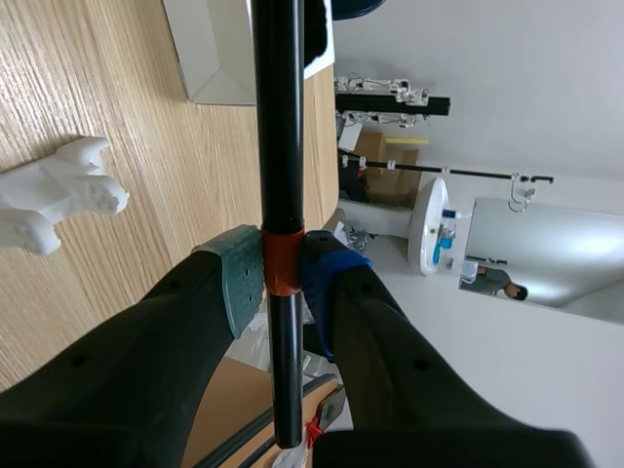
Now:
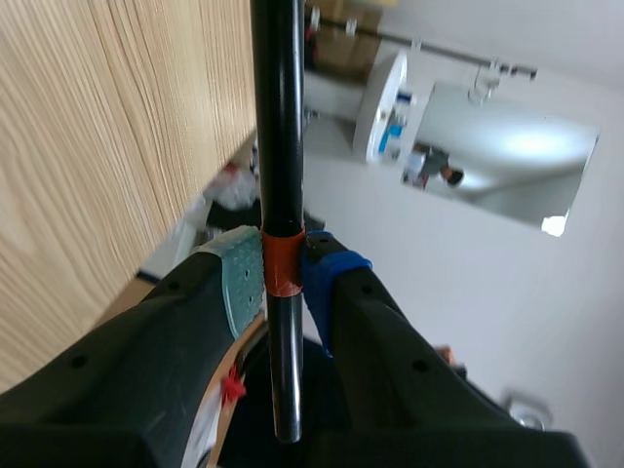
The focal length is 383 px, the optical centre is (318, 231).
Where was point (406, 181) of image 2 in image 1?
[463, 287]
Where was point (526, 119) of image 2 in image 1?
[568, 219]
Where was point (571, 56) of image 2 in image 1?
[594, 161]
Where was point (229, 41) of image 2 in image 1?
[308, 180]
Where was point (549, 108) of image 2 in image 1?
[589, 207]
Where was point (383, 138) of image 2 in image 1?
[435, 251]
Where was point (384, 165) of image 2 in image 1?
[440, 274]
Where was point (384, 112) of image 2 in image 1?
[432, 228]
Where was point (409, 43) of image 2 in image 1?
[440, 170]
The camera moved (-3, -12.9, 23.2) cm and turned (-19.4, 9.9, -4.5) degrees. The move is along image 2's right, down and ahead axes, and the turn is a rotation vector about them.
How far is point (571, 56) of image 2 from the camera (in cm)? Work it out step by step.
Same point in image 1: (594, 161)
Lens distortion: small
Corrected for the turn = (594, 161) rotated by (19.4, -9.9, 4.5) degrees = (537, 49)
Disparity in x = 537 - 571 = -34 px
Pixels from centre = 537 - 318 = 219 px
Depth = (focal length * move right - pixels from centre * move ahead) / disparity = (383 * (-3) - 219 * 23.2) / (-34) = (-1149 - 5080.8) / (-34) = -6229.8 / (-34) = 183.2 cm
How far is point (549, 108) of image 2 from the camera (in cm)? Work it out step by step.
Same point in image 1: (589, 207)
Lens distortion: small
Corrected for the turn = (589, 207) rotated by (19.4, -9.9, 4.5) degrees = (520, 97)
Disparity in x = 520 - 549 = -29 px
Pixels from centre = 520 - 318 = 202 px
Depth = (focal length * move right - pixels from centre * move ahead) / disparity = (383 * (-3) - 202 * 23.2) / (-29) = (-1149 - 4686.4) / (-29) = -5835.4 / (-29) = 201.2 cm
